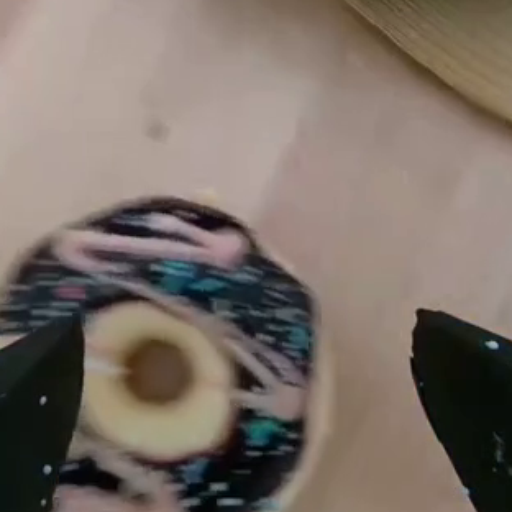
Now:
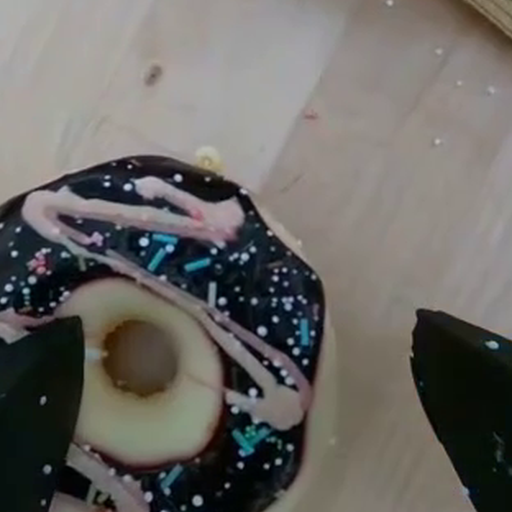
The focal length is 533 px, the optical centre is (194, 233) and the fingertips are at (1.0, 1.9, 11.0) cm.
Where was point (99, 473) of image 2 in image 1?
[128, 472]
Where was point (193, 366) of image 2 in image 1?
[205, 371]
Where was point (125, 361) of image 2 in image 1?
[149, 370]
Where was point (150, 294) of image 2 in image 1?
[165, 312]
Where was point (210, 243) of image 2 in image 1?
[215, 267]
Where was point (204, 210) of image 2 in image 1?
[208, 239]
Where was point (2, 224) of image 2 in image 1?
[35, 258]
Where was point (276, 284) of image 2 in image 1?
[275, 297]
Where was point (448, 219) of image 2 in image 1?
[419, 241]
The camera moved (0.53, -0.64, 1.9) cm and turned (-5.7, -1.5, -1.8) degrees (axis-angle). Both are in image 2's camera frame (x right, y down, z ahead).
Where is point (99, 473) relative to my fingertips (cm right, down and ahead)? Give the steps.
Match in image 1: (128, 472)
Lens distortion: small
Without the rotation = (128, 472) rotated by (5.7, 1.5, 1.8) degrees = (138, 408)
Parallax in y = 408 - 473 = -65 px
Pixels from centre = 408 - 233 = 175 px
Depth = (focal length * move down - pixels from centre * move ahead) / parallax = (533 * (-0.64) - 175 * 1.9) / (-65) = (-341.12 - 332.5) / (-65) = -673.62 / (-65) = 10.4 cm
Right of the camera = (x - centre x) * depth / focal length = (99 - 194) * 10.4 / 533 = -1.9 cm
Down from the camera = (y - centre y) * depth / focal length = (473 - 233) * 10.4 / 533 = 4.7 cm
Offset = (right, down, depth) - fingertips = (-1.9, 4.7, 10.4) - (1.0, 1.9, 11.0) = (-2.9, 2.8, -0.6) cm
Between the fingers? no
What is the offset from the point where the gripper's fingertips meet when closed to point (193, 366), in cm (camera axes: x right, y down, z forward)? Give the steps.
Match in image 1: (205, 371)
Lens distortion: small
Without the rotation = (205, 371) rotated by (5.7, 1.5, 1.8) degrees = (215, 316)
Parallax in y = 316 - 366 = -50 px
Pixels from centre = 316 - 233 = 83 px
Depth = (focal length * move down - pixels from centre * move ahead) / parallax = (533 * (-0.64) - 83 * 1.9) / (-50) = (-341.12 - 157.7) / (-50) = -498.82 / (-50) = 10.0 cm
Right of the camera = (x - centre x) * depth / focal length = (193 - 194) * 10.0 / 533 = 0.0 cm
Down from the camera = (y - centre y) * depth / focal length = (366 - 233) * 10.0 / 533 = 2.5 cm
Offset = (right, down, depth) - fingertips = (0.0, 2.5, 10.0) - (1.0, 1.9, 11.0) = (-1.0, 0.6, -1.0) cm
Between the fingers? yes
